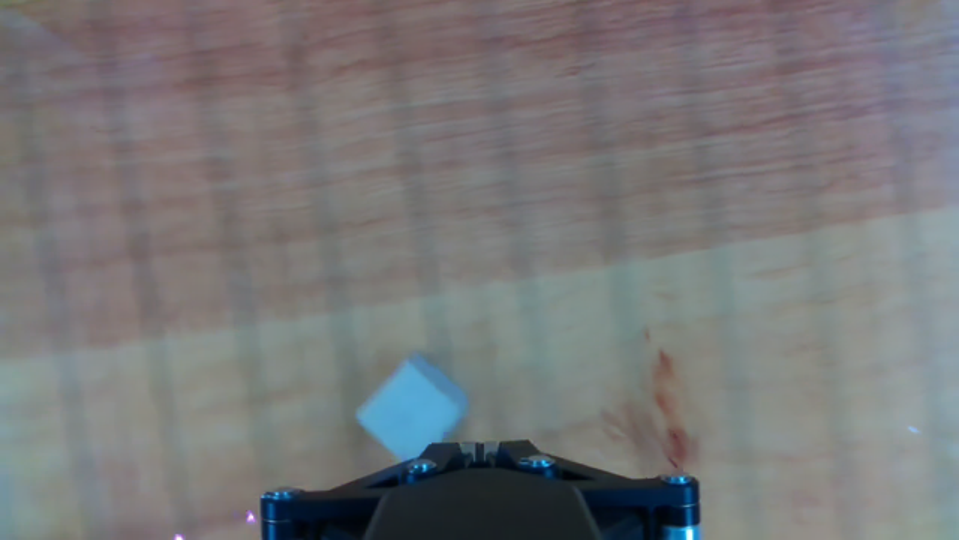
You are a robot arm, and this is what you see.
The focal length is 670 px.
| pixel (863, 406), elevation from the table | 0.0 cm |
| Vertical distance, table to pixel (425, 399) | 2.2 cm |
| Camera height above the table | 28.6 cm |
